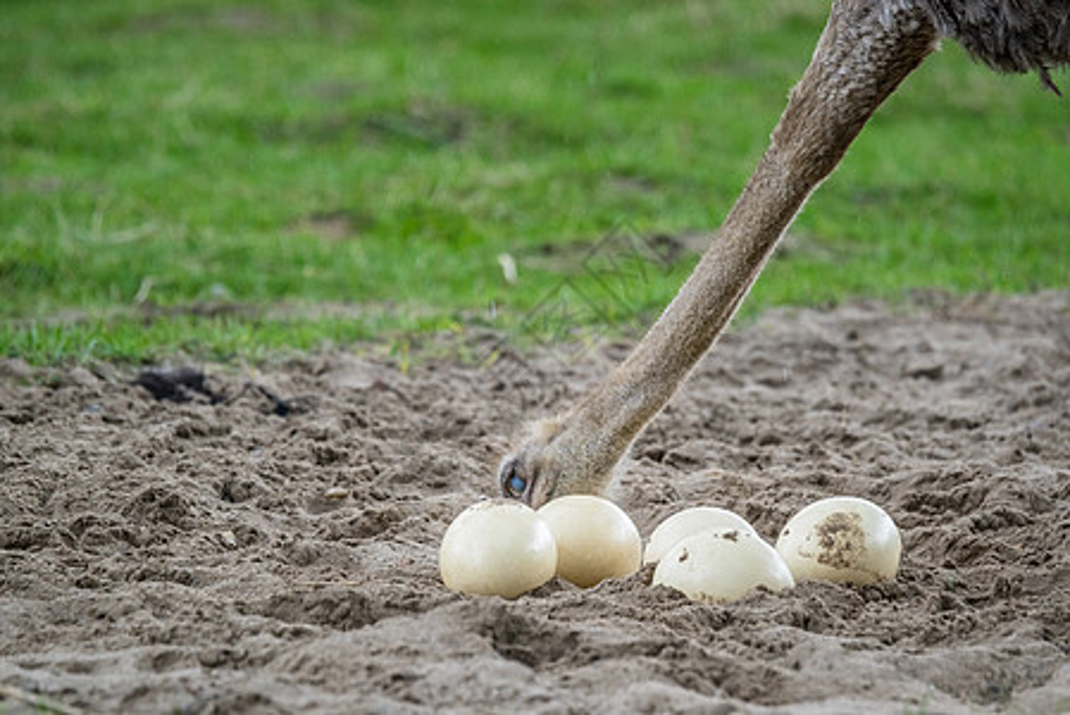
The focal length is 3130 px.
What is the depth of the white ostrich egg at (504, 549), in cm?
863.3
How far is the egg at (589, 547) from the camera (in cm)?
910.2
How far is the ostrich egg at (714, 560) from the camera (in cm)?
853.9
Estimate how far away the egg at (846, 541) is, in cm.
895.3
